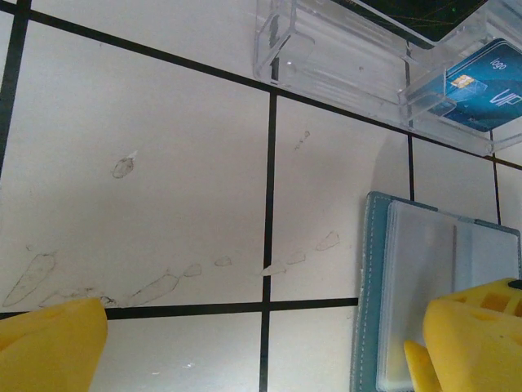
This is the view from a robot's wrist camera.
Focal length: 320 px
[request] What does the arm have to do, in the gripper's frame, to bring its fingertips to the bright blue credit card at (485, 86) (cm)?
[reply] 13.1 cm right, 4.8 cm up and 12.9 cm forward, relative to the hand.
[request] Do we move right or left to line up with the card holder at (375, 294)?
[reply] Right.
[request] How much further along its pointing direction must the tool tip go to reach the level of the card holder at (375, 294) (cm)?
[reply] 5.5 cm forward.
